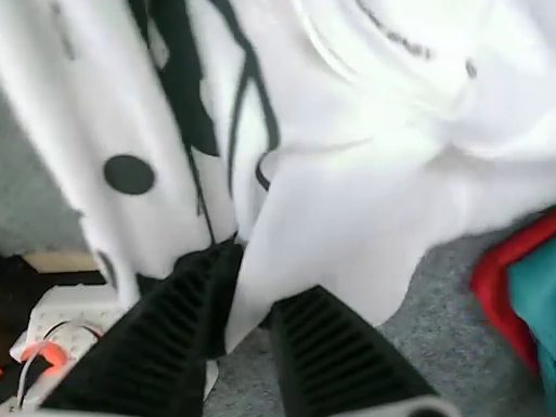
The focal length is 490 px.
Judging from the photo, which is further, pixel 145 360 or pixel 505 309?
pixel 505 309

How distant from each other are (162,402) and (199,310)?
2.5 centimetres

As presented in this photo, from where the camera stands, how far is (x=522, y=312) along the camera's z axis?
188 mm

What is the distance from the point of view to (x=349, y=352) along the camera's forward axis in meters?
0.095

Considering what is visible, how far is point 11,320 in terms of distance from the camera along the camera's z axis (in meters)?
0.269

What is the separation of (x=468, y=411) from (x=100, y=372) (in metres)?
0.246

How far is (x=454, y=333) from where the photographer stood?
9.72 inches

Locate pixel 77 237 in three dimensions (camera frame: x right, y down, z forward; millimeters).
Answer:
(-95, 14, 235)

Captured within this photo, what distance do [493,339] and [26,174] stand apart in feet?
0.767

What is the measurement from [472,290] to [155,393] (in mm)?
183

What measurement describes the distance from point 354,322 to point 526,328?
0.492 ft

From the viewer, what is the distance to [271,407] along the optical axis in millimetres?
291

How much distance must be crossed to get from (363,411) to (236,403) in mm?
231

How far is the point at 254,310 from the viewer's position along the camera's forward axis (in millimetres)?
122

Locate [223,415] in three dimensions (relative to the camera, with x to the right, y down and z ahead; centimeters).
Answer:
(-3.3, 12.4, 30.0)

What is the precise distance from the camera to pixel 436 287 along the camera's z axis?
0.232 metres

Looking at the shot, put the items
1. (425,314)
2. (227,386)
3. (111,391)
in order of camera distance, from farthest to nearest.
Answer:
1. (227,386)
2. (425,314)
3. (111,391)

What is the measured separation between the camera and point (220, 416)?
300 mm

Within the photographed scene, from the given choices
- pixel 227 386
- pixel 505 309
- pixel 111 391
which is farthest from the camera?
pixel 227 386

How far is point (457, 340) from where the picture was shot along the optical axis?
0.249m

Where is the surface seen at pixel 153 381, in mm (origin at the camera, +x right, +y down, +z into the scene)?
(-22, 31, 89)

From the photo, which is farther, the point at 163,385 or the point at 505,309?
the point at 505,309

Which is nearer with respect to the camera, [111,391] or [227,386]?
[111,391]
